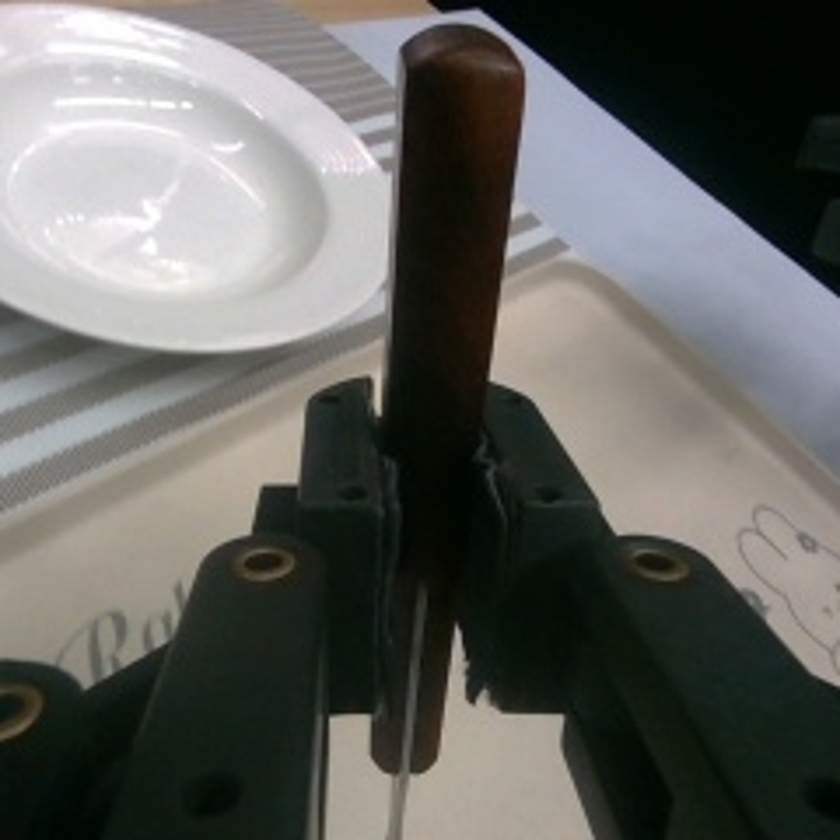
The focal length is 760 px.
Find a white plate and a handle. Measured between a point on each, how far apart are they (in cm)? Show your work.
White plate: pixel (110, 166), depth ≈ 33.6 cm
Handle: pixel (460, 64), depth ≈ 7.0 cm
Offset across the image ≈ 14.0 cm
Depth offset = 33.6 - 7.0 = 26.6 cm
Distance = sqrt(offset across the image^2 + depth offset^2) = sqrt(14.0^2 + 26.6^2) = 30.1 cm
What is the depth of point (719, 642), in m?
0.060
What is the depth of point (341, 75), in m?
0.477
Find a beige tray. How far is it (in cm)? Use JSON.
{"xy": [57, 589], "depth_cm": 22.2}
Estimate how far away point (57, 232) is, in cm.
30.1
